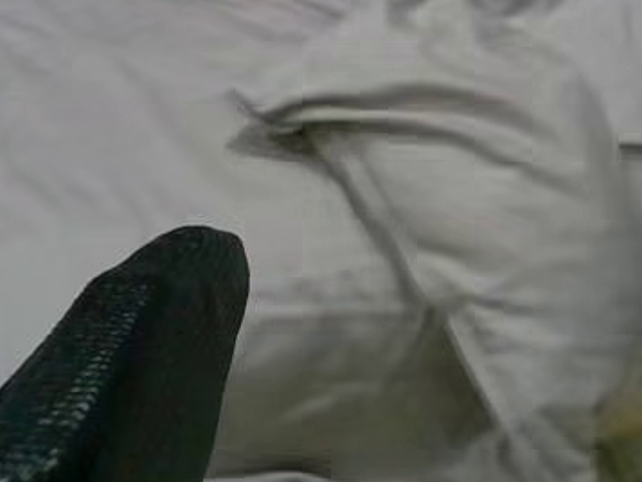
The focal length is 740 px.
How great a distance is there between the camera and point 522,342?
14.17 inches

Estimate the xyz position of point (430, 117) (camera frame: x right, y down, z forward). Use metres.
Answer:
(0.060, -0.068, 0.389)

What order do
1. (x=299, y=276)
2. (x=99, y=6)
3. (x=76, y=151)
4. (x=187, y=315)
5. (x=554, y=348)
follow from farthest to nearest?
(x=99, y=6)
(x=76, y=151)
(x=299, y=276)
(x=554, y=348)
(x=187, y=315)

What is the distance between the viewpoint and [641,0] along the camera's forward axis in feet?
1.475

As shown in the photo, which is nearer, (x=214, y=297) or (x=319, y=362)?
(x=214, y=297)

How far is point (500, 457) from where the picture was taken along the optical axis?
0.437 metres

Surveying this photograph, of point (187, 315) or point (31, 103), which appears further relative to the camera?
point (31, 103)

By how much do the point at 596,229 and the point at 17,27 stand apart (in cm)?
49.8

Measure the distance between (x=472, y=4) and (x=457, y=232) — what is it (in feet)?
0.527

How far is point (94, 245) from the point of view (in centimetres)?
44.0

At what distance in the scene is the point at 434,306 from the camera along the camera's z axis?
15.06 inches

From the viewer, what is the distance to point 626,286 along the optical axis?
1.226ft

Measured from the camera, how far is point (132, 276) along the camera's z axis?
84 millimetres

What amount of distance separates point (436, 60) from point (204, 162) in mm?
164

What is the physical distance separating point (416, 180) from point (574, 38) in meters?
0.158

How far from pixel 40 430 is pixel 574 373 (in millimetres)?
339

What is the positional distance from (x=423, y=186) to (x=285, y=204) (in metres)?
0.093

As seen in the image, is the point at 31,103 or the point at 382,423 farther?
the point at 31,103

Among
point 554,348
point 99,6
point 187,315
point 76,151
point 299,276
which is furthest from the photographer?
point 99,6

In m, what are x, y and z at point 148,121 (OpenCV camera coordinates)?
(-0.117, -0.082, 0.508)

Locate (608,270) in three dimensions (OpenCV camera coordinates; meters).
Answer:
(0.151, 0.016, 0.366)

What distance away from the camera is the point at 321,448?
453mm

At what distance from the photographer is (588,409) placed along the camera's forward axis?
1.206 ft
